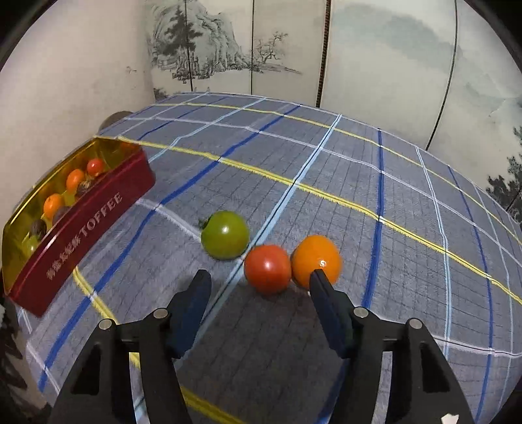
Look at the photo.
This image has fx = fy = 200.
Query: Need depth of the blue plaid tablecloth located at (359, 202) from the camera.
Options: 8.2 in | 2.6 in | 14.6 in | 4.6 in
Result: 8.2 in
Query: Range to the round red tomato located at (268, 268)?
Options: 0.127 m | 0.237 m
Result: 0.127 m
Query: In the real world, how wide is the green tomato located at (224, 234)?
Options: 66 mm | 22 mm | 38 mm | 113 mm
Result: 38 mm
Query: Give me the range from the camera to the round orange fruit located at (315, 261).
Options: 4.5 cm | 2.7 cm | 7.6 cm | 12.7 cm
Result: 12.7 cm
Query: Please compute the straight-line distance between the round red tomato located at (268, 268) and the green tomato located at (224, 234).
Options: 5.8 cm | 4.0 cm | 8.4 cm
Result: 4.0 cm
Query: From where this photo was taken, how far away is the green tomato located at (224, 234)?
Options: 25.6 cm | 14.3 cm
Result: 14.3 cm
